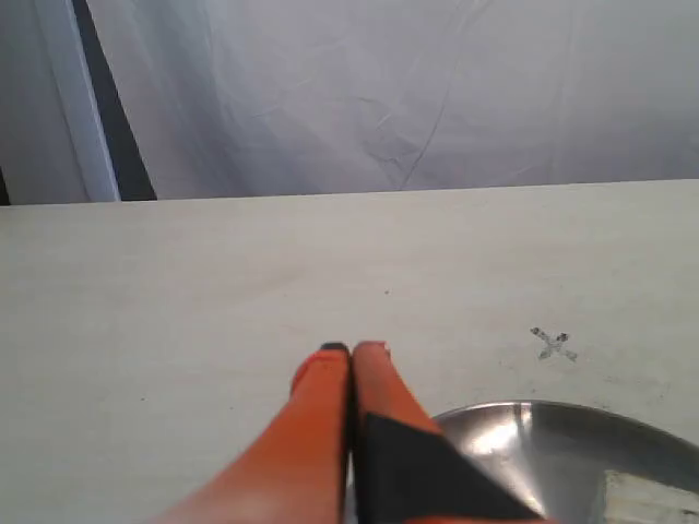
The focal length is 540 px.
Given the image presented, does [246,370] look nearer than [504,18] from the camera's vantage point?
Yes

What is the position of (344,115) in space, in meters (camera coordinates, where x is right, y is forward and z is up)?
(-0.004, 0.793, 0.181)

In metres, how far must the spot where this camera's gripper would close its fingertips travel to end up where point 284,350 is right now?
0.314

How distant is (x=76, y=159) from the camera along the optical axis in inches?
40.69

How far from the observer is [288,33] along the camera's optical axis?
736 millimetres

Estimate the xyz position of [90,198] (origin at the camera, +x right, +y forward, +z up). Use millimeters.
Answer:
(-510, 1074, 79)

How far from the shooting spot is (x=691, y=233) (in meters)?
0.589

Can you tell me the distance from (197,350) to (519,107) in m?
0.595

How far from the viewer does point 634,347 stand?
42.1cm

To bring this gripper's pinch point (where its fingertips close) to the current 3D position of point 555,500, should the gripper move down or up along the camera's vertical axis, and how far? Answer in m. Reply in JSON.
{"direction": "down", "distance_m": 0.117}

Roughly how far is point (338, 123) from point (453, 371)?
1.611ft

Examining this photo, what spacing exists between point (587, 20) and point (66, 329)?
0.733m

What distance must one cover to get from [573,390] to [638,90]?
58.2 centimetres

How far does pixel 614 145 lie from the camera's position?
0.829 metres

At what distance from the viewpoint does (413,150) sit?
824 mm

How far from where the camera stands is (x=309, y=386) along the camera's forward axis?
3.68 inches

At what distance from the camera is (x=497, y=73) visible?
2.538 feet

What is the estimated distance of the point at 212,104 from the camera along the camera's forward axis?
2.602 feet

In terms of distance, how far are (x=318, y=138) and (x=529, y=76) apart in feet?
1.038

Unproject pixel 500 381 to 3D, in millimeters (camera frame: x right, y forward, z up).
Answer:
(111, 390, -104)

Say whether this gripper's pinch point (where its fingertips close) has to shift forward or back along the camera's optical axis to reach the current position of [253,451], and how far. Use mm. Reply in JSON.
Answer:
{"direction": "back", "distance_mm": 45}

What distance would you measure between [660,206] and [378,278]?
37.7 cm

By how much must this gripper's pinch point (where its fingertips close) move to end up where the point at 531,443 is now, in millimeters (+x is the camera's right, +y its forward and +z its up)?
(112, 216, -95)

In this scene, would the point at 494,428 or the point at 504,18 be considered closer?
the point at 494,428

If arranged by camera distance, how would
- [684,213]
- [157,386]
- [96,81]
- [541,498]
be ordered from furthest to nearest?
[96,81] > [684,213] > [157,386] > [541,498]

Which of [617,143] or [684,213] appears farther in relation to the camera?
[617,143]

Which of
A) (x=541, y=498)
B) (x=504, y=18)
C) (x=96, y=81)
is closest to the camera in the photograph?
(x=541, y=498)
